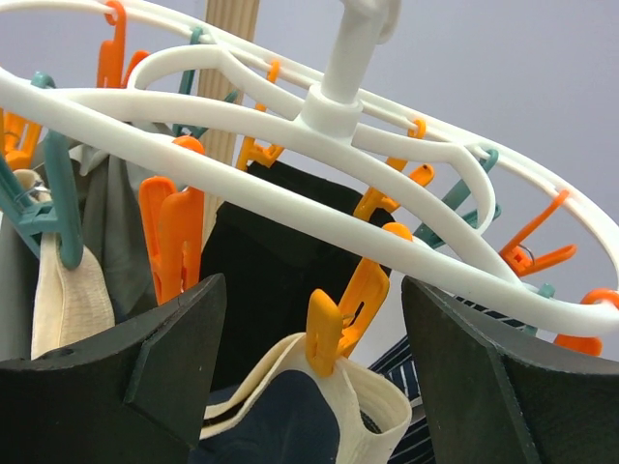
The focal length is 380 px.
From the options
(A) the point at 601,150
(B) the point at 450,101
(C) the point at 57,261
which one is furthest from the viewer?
(B) the point at 450,101

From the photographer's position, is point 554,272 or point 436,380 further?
point 554,272

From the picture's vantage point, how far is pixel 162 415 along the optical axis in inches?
3.46

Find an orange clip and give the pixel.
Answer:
(343, 304)

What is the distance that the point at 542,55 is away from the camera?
344 mm

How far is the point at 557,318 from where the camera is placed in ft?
0.400

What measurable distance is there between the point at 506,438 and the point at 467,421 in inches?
0.65

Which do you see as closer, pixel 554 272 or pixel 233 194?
pixel 233 194

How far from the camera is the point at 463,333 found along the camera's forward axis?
0.289ft

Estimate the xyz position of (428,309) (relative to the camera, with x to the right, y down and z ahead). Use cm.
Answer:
(3.4, 2.2, 11.4)

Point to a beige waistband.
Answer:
(372, 394)

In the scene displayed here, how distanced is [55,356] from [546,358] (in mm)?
92

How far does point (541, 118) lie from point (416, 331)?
321mm

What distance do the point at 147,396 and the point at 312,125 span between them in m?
0.106

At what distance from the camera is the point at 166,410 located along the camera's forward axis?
90 mm

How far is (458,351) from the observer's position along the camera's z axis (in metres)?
0.090

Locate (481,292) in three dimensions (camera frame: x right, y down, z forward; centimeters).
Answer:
(5.2, 1.7, 11.9)

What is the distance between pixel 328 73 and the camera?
139 millimetres

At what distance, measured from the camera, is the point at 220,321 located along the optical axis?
13.9 cm
